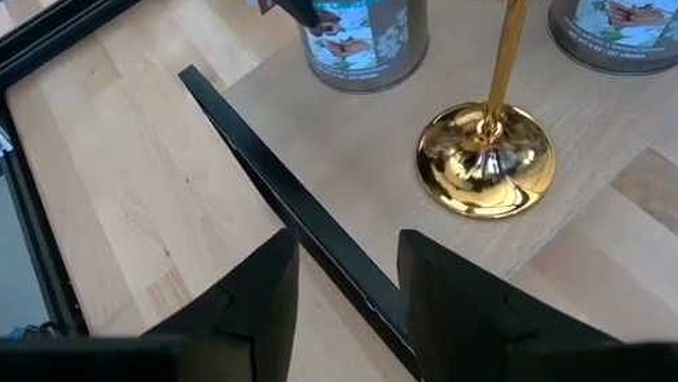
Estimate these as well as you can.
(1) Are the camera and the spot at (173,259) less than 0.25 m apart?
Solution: no
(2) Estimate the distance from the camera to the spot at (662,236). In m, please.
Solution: 0.331 m
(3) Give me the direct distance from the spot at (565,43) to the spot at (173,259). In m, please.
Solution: 0.339 m
